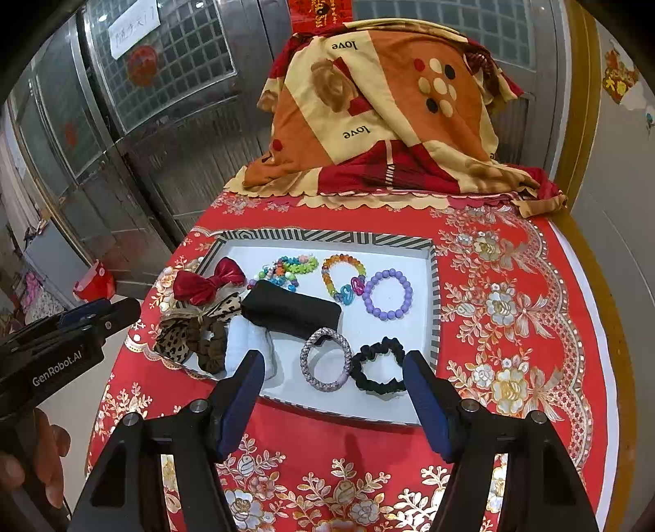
distance from camera to the point at column 345, row 358	254 mm
black scrunchie visible	Yes
farther from lens, the point at column 395, row 177 or the white tray at column 414, row 262	The point at column 395, row 177
pixel of the patterned blanket	column 381, row 115
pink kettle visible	No
tabletop in frame	Yes
the point at column 189, row 386 z-depth	268 mm
